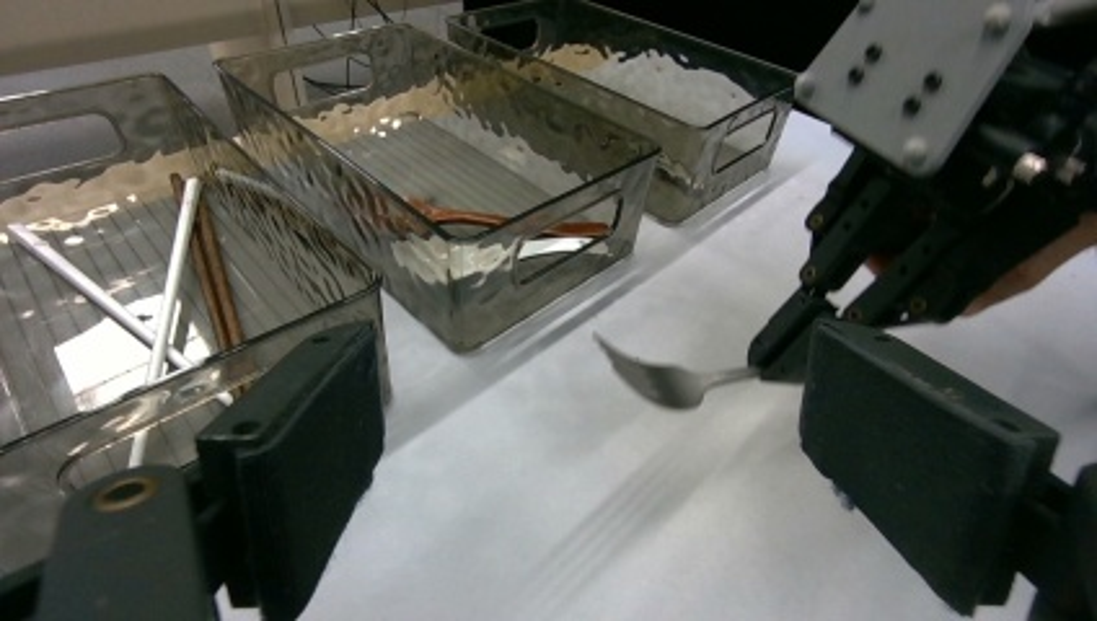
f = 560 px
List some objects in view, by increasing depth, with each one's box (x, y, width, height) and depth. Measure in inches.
white plastic straw: [129, 176, 73, 292], 12.1 in
white plastic straw: [8, 223, 225, 183], 12.8 in
brown wooden chopstick: [171, 173, 75, 176], 12.9 in
clear gray plastic bin: [0, 75, 391, 502], 14.0 in
clear gray plastic bin: [217, 26, 440, 326], 16.1 in
clear gray plastic bin: [448, 0, 346, 225], 19.5 in

